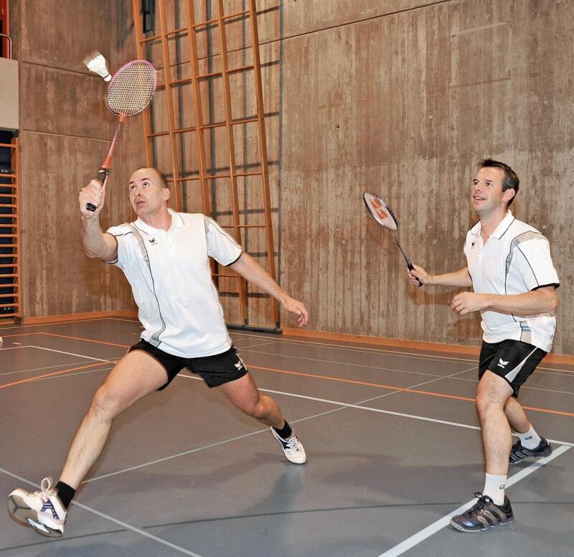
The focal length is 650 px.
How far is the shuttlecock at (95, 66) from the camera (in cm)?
343.2
